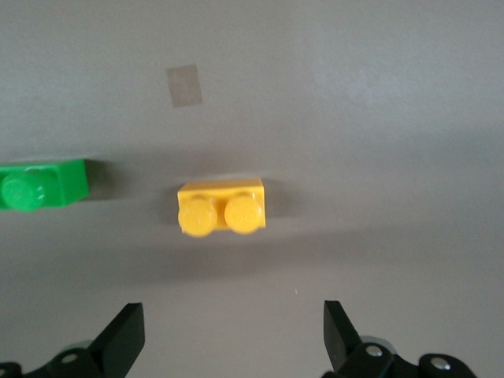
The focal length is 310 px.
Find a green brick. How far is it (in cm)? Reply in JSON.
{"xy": [42, 185], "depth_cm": 19.7}
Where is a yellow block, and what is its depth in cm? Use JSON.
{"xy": [221, 208], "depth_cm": 21.8}
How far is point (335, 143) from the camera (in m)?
0.252
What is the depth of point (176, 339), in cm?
28.3
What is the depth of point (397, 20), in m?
0.234
